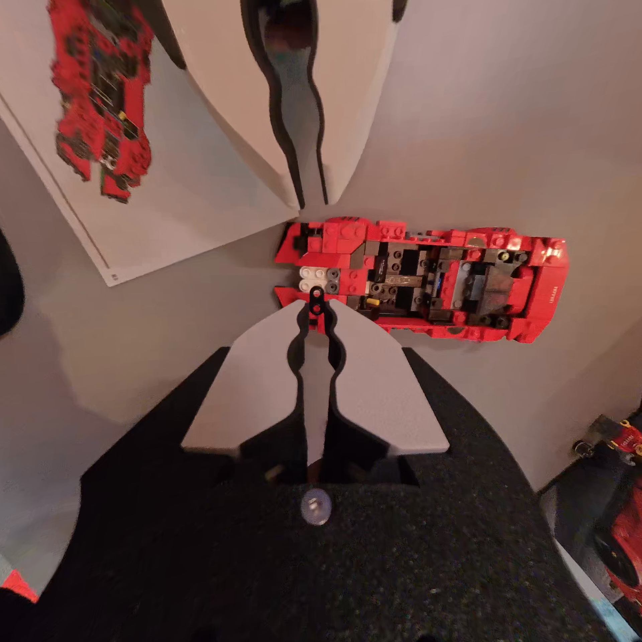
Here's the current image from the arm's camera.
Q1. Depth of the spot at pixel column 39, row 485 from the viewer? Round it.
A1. Somewhere near 0.21 metres.

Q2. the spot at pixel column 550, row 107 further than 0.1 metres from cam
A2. Yes

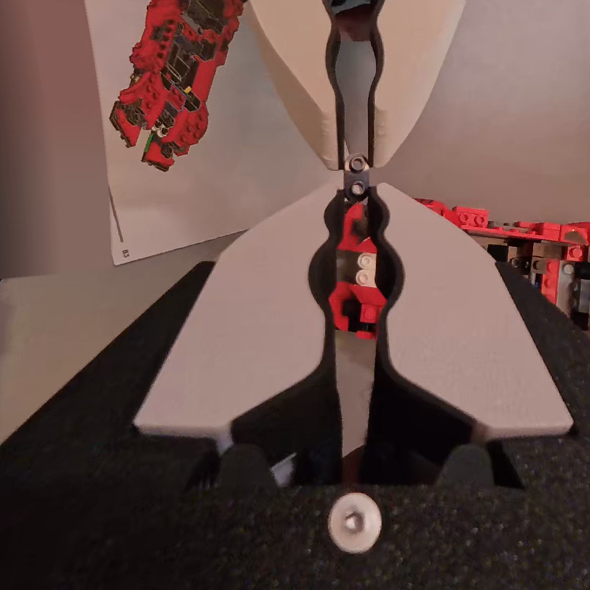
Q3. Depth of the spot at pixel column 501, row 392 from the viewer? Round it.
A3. Somewhere near 0.07 metres.

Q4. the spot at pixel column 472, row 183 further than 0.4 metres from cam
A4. No

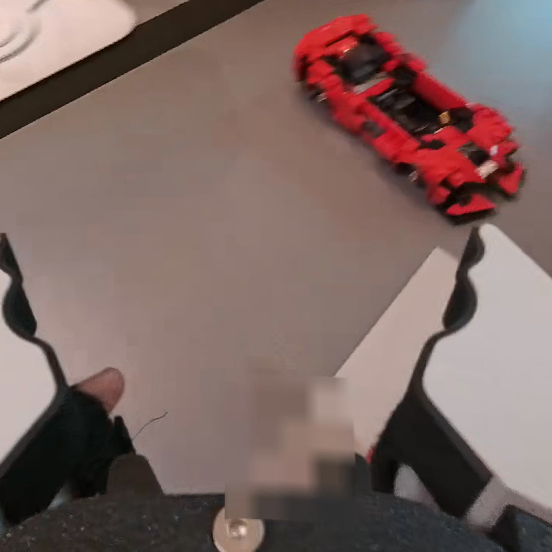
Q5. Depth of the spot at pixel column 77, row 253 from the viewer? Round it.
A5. Somewhere near 0.25 metres.

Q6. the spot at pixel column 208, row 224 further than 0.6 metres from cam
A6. No

